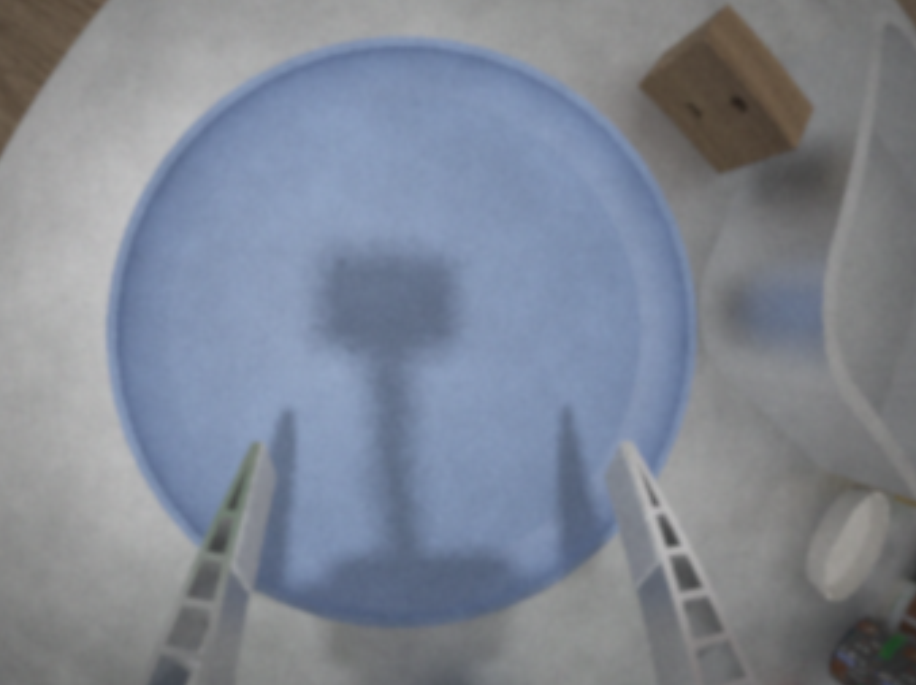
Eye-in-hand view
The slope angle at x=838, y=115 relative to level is 90 deg.
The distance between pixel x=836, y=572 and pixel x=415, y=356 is 35.2 centimeters.
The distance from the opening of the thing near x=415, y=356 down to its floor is 1.5 centimeters.
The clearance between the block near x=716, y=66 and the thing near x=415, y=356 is 4.3 centimeters.
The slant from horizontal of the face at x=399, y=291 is 0 deg.
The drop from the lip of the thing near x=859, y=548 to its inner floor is 1.7 centimeters.
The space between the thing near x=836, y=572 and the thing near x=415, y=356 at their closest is 17.7 centimeters.
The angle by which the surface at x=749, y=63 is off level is 1 deg.
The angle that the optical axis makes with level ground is 78 deg.
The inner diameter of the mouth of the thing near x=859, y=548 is 7.8 centimeters.
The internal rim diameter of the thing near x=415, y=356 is 23.7 centimeters.
